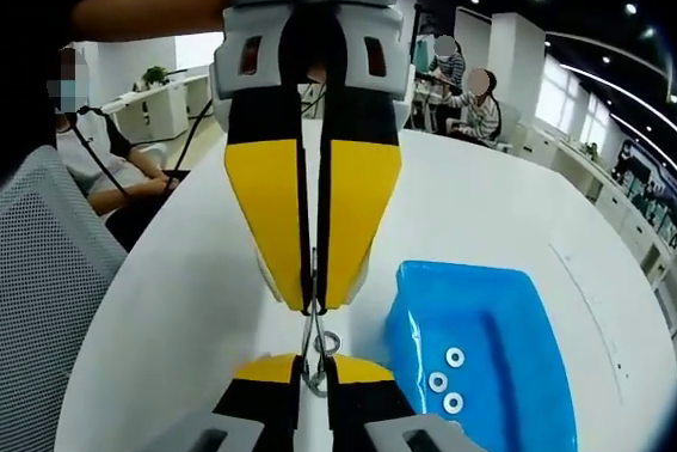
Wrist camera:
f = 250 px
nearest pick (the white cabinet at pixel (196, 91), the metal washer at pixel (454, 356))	The metal washer
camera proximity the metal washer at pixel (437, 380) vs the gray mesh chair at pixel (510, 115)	The metal washer
